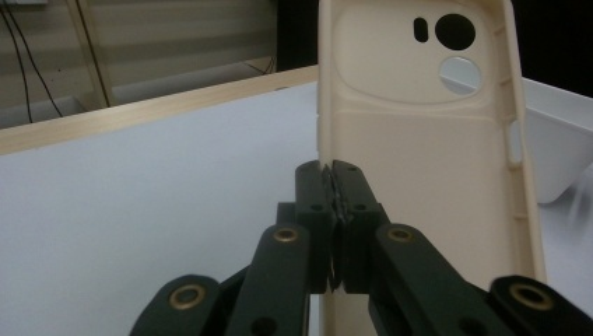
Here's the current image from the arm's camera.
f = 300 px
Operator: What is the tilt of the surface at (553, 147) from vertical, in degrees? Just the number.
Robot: 5
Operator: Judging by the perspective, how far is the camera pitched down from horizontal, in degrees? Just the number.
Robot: 38
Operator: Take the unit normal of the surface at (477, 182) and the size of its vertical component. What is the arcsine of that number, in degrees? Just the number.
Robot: 48
